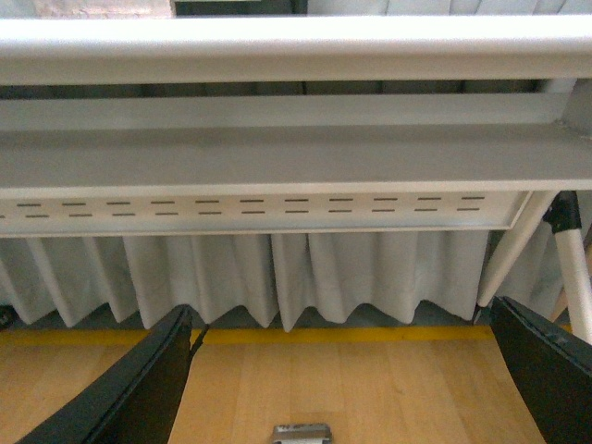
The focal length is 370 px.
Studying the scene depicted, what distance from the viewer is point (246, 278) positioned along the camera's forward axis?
854 mm

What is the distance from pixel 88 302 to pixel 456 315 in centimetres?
94.4

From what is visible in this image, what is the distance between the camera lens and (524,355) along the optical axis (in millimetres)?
85

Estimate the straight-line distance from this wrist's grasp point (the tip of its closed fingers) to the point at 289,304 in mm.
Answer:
775

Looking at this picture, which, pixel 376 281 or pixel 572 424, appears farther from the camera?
pixel 376 281

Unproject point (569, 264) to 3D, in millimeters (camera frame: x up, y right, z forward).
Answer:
(-73, 526, 704)

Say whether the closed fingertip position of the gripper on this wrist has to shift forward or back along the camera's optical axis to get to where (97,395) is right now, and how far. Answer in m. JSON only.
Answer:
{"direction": "back", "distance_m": 0.033}

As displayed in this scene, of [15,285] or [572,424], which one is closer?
[572,424]

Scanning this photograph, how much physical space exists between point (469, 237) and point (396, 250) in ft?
0.531

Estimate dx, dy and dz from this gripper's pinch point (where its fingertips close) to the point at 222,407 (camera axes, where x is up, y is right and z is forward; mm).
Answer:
(-347, -159, 647)

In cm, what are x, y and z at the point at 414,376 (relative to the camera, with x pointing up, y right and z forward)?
(-33.4, 26.3, 81.4)

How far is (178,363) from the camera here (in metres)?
0.089

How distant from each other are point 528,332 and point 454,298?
848 mm

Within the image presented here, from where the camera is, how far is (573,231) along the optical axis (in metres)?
0.688

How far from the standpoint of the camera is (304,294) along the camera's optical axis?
894 millimetres

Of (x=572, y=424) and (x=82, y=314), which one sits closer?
(x=572, y=424)

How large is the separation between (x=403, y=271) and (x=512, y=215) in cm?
30.1

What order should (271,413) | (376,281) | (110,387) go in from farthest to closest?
(376,281), (271,413), (110,387)

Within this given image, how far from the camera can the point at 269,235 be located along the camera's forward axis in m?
0.815

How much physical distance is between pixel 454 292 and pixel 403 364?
0.683 ft

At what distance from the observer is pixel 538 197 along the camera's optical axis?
0.656 m

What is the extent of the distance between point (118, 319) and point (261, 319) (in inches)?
14.00

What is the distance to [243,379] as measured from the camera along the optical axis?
31.94 inches

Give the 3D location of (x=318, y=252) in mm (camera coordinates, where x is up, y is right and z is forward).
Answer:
(-60, 50, 840)

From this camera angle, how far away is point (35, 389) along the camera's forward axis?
31.47 inches

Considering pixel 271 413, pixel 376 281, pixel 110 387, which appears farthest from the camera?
pixel 376 281

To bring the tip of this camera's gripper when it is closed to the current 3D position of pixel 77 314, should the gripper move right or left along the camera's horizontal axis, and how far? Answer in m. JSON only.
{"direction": "left", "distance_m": 0.556}
